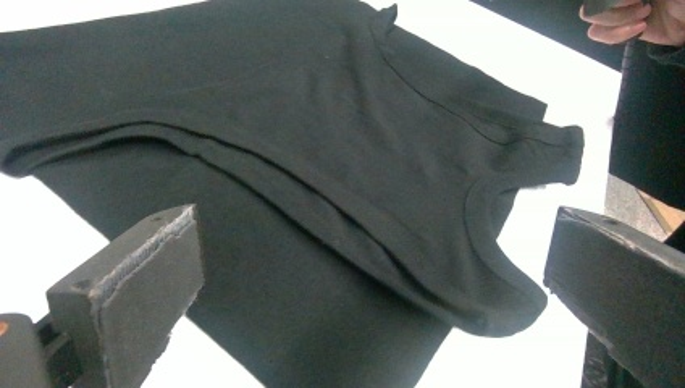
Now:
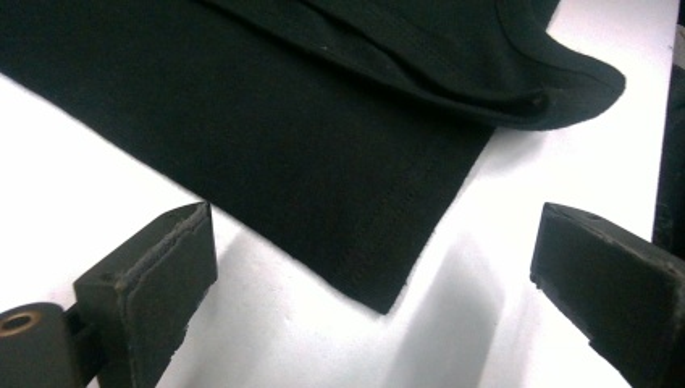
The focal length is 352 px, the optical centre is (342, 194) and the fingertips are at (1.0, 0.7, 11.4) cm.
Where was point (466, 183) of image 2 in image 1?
[431, 364]
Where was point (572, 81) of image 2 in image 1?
[511, 294]
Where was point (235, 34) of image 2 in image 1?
[271, 219]
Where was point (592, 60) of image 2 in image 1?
[526, 278]
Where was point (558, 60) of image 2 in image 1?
[503, 272]
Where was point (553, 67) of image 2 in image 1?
[499, 277]
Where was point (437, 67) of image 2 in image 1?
[416, 263]
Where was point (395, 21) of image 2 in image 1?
[389, 221]
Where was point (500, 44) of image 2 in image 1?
[464, 247]
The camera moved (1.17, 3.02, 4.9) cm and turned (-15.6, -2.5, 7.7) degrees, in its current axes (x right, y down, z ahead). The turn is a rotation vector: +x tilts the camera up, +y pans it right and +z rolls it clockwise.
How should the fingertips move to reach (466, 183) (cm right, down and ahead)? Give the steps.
In image 1: (431, 364)
Lens distortion: small
Corrected for the turn = (431, 364) rotated by (15.6, 2.5, -7.7) degrees = (454, 246)
Shift in y = 246 - 183 = 63 px
Pixels from centre = 246 - 194 = 52 px
Depth = (focal length * move down - pixels from centre * move ahead) / shift = (352 * 3.02 - 52 * 4.9) / 63 = (1063.04 - 254.8) / 63 = 808.24 / 63 = 12.8 cm
Right of the camera = (x - centre x) * depth / focal length = (466 - 342) * 12.8 / 352 = 4.5 cm
Down from the camera = (y - centre y) * depth / focal length = (183 - 194) * 12.8 / 352 = -0.4 cm
From the fingertips = (right, down, depth) - fingertips = (4.5, -0.4, 12.8) - (1.0, 0.7, 11.4) = (3.5, -1.1, 1.4) cm
Between the fingers? no
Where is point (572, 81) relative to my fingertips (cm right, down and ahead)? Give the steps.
In image 1: (511, 294)
Lens distortion: small
Corrected for the turn = (511, 294) rotated by (15.6, 2.5, -7.7) degrees = (530, 173)
Shift in y = 173 - 81 = 92 px
Pixels from centre = 173 - 194 = -21 px
Depth = (focal length * move down - pixels from centre * move ahead) / shift = (352 * 3.02 - (-21) * 4.9) / 92 = (1063.04 - (-102.9)) / 92 = 1165.94 / 92 = 12.7 cm
Right of the camera = (x - centre x) * depth / focal length = (572 - 342) * 12.7 / 352 = 8.3 cm
Down from the camera = (y - centre y) * depth / focal length = (81 - 194) * 12.7 / 352 = -4.1 cm
From the fingertips = (right, down, depth) - fingertips = (8.3, -4.1, 12.7) - (1.0, 0.7, 11.4) = (7.3, -4.8, 1.3) cm
Between the fingers? no
